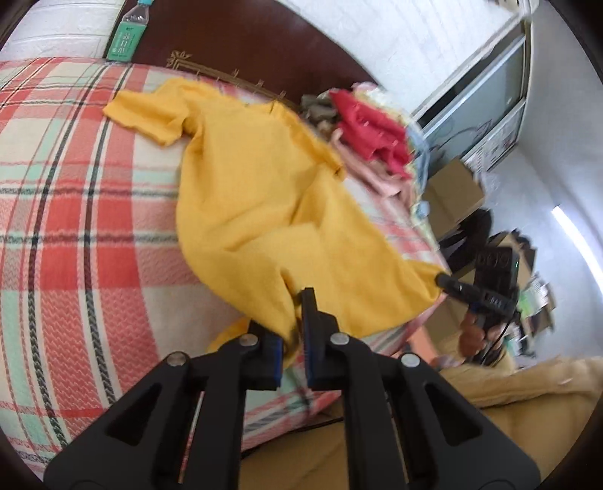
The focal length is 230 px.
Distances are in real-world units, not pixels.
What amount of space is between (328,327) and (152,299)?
124mm

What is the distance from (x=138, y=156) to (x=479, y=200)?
158.8 centimetres

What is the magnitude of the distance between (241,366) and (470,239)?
2.051m

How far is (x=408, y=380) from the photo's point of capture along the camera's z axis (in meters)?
0.055

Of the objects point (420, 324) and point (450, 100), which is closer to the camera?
point (420, 324)

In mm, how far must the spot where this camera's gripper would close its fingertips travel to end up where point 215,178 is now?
154

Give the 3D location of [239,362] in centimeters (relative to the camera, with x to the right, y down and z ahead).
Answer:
(-1.8, 4.1, 6.7)

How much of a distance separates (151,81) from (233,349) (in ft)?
1.421

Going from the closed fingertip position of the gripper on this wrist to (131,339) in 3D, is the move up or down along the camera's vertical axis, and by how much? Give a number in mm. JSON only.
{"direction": "down", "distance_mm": 30}

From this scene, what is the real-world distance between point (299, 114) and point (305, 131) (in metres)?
0.193

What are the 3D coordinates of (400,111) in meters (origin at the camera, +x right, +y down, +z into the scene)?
(0.332, -0.391, 0.579)

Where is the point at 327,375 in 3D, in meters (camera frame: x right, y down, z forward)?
(0.011, 0.045, 0.065)

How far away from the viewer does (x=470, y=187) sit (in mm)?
1100

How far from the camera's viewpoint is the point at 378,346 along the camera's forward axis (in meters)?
0.262

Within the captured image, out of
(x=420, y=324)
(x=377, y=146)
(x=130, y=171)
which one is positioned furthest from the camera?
(x=377, y=146)

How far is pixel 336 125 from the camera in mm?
527

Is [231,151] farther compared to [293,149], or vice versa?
[293,149]

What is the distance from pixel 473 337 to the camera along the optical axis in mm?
230

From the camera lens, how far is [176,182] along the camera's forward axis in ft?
0.678

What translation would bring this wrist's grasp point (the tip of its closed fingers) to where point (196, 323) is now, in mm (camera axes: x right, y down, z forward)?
(-70, 27, 18)

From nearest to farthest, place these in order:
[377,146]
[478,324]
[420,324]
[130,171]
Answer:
[130,171], [478,324], [420,324], [377,146]

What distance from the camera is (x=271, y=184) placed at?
28.8 centimetres

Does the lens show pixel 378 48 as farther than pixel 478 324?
Yes

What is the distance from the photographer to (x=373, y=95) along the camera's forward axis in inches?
21.17

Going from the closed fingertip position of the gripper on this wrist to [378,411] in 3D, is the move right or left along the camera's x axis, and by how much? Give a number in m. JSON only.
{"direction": "right", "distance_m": 0.023}

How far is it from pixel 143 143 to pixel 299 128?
322 millimetres

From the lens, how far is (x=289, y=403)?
151 mm
